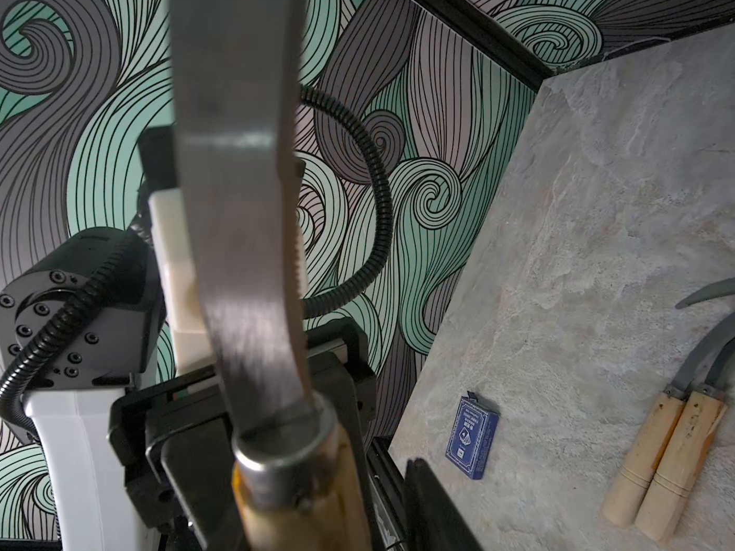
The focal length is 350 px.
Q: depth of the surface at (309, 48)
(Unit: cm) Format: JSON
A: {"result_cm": 54}
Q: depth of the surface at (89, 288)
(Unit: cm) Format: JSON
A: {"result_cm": 16}
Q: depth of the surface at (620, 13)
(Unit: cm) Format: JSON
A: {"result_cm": 51}
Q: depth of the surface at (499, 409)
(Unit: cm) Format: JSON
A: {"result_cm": 53}
